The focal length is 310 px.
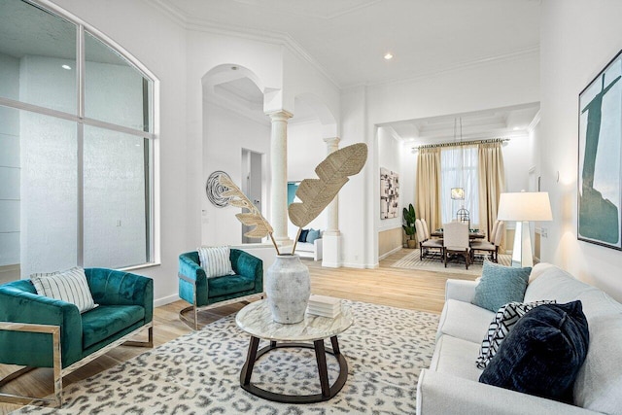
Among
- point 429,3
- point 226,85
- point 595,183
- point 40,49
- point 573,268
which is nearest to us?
point 595,183

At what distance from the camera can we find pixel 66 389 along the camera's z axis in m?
2.04

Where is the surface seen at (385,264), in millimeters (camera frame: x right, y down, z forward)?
(1593, 1229, 6609)

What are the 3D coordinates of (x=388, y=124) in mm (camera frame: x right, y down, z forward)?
(1545, -1652, 6168)

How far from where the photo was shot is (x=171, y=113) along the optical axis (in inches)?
153

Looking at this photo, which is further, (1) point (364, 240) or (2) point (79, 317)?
(1) point (364, 240)

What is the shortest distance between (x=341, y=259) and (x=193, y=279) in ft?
12.6

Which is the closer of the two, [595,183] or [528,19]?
[595,183]

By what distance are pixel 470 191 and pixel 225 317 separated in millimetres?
7961

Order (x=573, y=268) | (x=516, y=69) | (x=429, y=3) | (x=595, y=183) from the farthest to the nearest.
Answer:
(x=516, y=69) → (x=429, y=3) → (x=573, y=268) → (x=595, y=183)

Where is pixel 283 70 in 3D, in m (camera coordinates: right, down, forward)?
(-0.41, -2.01, 4.52)

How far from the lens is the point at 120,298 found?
2566mm

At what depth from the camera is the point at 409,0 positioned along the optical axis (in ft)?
12.1

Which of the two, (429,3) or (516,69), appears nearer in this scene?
(429,3)

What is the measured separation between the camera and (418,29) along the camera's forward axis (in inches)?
169

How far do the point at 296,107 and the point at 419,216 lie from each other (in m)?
5.09

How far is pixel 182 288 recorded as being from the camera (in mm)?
3242

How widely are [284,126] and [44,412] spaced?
13.2 feet

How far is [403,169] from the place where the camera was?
9.78 metres

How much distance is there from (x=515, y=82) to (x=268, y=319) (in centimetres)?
533

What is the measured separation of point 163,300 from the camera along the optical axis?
12.4 ft

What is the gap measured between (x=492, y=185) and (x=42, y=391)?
9466mm

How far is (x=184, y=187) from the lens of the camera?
4055 mm
